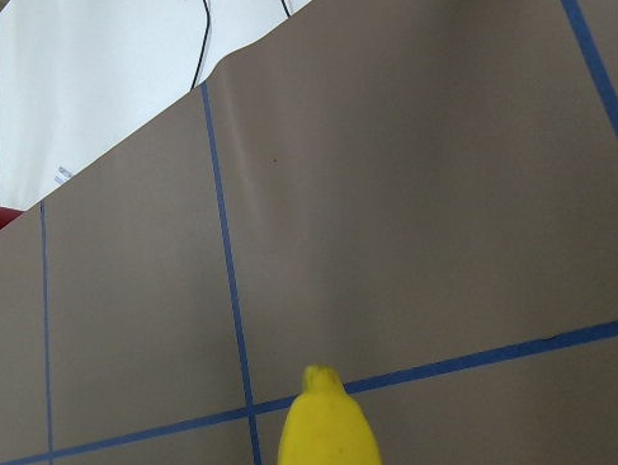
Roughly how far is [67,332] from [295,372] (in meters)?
0.433

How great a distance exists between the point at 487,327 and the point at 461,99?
0.633 feet

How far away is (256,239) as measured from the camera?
63.3cm

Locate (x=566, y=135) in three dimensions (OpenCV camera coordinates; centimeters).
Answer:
(19.4, -7.3, 45.2)

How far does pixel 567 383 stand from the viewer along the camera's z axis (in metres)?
0.425

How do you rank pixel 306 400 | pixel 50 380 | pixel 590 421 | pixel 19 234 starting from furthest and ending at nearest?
pixel 19 234
pixel 50 380
pixel 590 421
pixel 306 400

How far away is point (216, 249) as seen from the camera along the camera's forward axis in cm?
67.1

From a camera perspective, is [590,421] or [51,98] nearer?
[590,421]

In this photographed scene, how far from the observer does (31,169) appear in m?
1.225

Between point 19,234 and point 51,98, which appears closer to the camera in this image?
point 19,234

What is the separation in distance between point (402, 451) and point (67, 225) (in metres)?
0.627

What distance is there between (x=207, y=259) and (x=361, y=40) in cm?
29.4

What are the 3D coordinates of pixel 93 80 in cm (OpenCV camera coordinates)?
(-41.7, -29.4, 111.5)

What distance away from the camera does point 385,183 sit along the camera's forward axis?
0.544 metres

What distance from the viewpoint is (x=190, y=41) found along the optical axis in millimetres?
939

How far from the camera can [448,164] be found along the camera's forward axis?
507mm

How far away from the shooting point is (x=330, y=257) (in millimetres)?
570

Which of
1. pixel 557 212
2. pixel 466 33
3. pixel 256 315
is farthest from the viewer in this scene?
pixel 256 315

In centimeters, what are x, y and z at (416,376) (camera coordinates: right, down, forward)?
(9.0, 12.1, 49.6)

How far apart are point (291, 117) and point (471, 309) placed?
28.2cm

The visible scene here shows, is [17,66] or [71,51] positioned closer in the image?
[71,51]

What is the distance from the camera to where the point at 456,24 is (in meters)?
0.523

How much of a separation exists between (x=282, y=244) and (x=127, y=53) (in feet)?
2.069
